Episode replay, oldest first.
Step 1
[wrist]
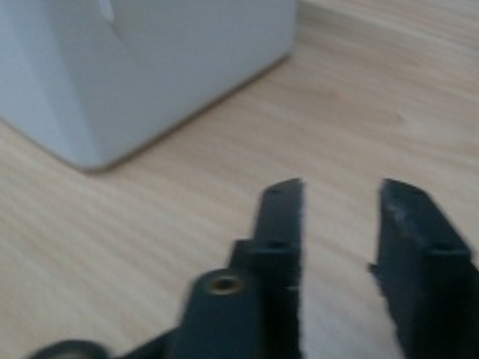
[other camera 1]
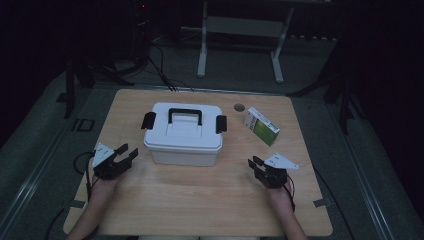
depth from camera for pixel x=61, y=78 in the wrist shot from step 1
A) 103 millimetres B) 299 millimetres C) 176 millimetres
C) 176 millimetres
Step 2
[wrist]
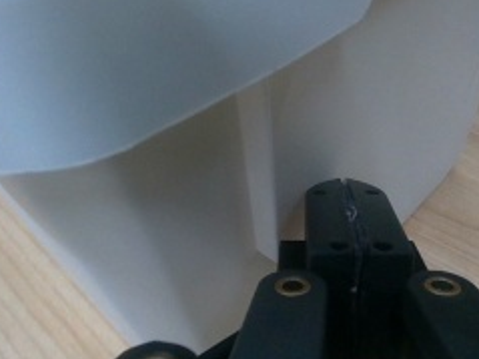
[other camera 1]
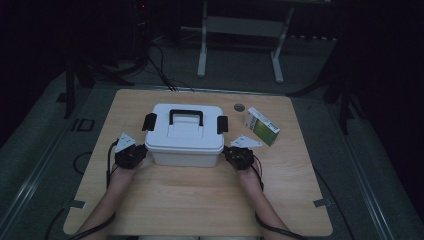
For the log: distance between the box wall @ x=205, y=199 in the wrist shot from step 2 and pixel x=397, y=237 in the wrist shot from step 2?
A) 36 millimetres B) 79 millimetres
A) 36 millimetres
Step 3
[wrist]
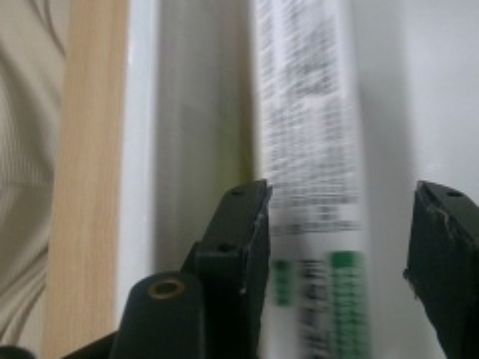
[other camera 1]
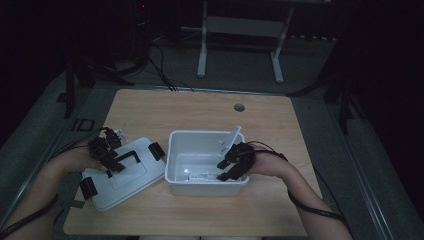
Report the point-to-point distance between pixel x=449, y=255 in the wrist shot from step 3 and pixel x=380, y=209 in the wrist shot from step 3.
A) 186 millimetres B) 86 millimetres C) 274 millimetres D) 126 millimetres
D) 126 millimetres
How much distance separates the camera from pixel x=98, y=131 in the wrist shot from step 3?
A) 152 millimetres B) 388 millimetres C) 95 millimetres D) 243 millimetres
D) 243 millimetres
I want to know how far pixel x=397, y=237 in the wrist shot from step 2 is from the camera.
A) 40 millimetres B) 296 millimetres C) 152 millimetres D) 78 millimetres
D) 78 millimetres
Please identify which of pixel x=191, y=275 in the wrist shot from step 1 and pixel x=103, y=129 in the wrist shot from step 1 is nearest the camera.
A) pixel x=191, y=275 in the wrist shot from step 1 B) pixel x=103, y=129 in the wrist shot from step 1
A) pixel x=191, y=275 in the wrist shot from step 1
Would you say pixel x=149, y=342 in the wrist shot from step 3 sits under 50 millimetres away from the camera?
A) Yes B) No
B) No
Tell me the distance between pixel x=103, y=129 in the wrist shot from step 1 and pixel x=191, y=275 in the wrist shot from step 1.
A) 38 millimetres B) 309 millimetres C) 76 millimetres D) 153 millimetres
C) 76 millimetres
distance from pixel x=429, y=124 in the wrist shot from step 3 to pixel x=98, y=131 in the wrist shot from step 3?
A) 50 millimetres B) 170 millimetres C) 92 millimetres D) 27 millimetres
B) 170 millimetres
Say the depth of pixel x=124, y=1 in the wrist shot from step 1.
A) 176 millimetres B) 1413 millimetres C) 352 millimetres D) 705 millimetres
A) 176 millimetres
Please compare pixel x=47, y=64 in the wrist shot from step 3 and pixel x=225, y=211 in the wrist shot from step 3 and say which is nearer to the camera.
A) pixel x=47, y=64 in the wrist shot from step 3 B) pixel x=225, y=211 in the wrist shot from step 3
B) pixel x=225, y=211 in the wrist shot from step 3
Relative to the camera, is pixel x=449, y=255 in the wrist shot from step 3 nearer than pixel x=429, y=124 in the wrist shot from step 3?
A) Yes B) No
A) Yes
